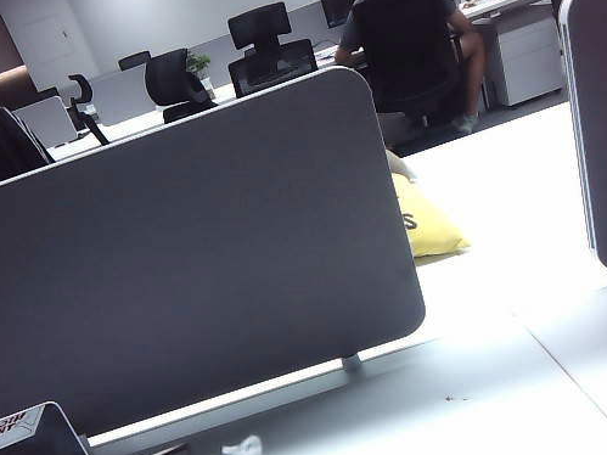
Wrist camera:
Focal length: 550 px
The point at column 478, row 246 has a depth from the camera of 89.3 centimetres.
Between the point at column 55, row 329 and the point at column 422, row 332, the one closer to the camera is the point at column 55, row 329.
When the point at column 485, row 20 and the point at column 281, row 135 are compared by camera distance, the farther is the point at column 485, row 20.
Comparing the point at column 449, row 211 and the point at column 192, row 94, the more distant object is the point at column 192, row 94.
